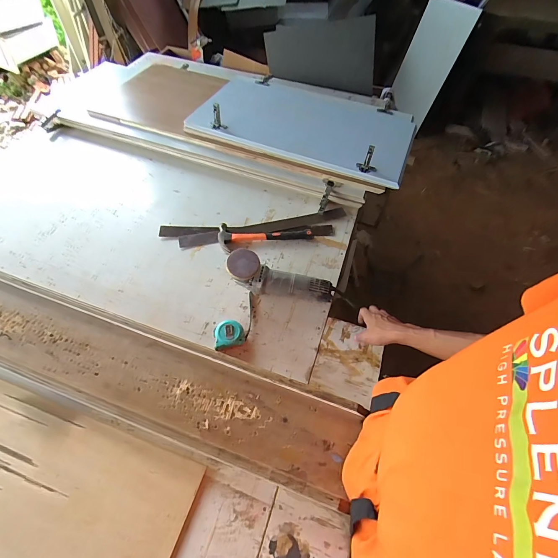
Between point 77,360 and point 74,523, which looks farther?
point 77,360

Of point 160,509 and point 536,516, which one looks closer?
point 536,516

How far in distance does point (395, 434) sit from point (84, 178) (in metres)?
1.218

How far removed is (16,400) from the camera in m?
0.637

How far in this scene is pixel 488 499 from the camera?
0.231 m

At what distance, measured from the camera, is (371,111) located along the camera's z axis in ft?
4.043

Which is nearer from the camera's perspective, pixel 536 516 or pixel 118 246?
pixel 536 516

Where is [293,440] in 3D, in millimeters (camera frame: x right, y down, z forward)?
(28, 316, 603)

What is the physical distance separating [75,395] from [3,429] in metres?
0.150

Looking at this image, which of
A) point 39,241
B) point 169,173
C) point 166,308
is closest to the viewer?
point 166,308

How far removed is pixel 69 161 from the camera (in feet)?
3.785

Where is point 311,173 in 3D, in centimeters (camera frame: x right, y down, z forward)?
(10.7, -34.8, 102.0)

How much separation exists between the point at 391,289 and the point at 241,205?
43.27 inches

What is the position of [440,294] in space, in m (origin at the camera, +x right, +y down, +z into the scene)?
(0.899, 0.087, 1.720)

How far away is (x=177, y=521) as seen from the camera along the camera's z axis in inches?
21.33

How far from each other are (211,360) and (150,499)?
0.263 metres

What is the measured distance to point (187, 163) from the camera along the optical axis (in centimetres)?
111.7

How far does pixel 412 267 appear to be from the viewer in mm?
1809

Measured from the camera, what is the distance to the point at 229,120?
4.465 feet

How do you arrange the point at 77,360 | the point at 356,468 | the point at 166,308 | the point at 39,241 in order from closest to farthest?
the point at 356,468 → the point at 77,360 → the point at 166,308 → the point at 39,241

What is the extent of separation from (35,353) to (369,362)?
2.448 feet

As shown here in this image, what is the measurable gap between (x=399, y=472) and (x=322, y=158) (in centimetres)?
144.4

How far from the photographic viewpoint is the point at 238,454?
1.898 ft
